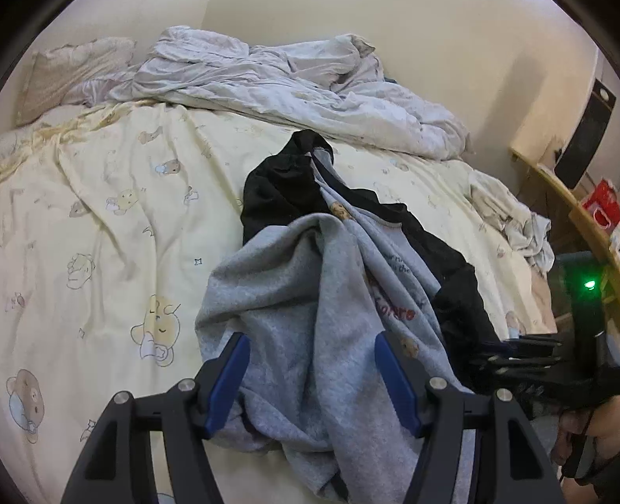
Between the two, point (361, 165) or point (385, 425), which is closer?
point (385, 425)

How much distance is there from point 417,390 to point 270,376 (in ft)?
0.265

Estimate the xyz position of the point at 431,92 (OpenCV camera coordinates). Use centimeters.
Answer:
(51.4, -70.1, 78.7)

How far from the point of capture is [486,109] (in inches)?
28.06

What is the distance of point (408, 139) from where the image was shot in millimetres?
544

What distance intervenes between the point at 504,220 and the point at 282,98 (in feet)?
1.943

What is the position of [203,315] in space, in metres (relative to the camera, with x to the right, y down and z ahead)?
(-0.062, 0.036, 0.128)

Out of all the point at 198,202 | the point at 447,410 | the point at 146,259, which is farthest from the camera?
the point at 198,202

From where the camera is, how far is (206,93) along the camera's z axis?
0.527m

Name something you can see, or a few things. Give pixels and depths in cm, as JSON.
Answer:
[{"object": "bed", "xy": [115, 215], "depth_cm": 22.3}, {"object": "grey sweatshirt", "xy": [296, 310], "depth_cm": 14.2}]

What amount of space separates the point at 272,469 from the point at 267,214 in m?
0.220

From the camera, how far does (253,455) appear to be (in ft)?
0.359

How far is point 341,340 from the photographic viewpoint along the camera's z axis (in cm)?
12.0

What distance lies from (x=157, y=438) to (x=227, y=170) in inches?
12.35

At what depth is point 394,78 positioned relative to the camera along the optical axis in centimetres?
81.4

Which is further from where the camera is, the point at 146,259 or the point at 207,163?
the point at 207,163

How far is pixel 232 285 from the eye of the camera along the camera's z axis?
0.448 feet

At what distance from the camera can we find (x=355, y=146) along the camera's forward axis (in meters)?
0.516
